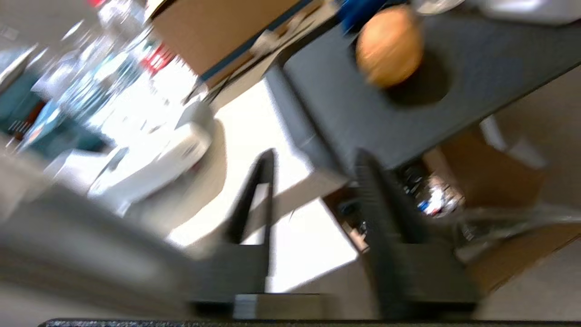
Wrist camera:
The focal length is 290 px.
- 3D dist the spot at pixel (408, 75) to the spot at pixel (391, 84): 1.7 centimetres
- the spot at pixel (408, 75) z distance from camera: 28.8 centimetres
- depth reading for the spot at pixel (352, 147): 29.3 centimetres
- the spot at pixel (261, 87) compared to the spot at pixel (324, 133), nearer: the spot at pixel (324, 133)
- the spot at pixel (359, 71) range from camera: 36.3 centimetres
- the spot at pixel (391, 84) depth estimate: 29.5 centimetres
- Euclidean distance the spot at pixel (324, 133) to the spot at pixel (261, 87): 18.1 centimetres
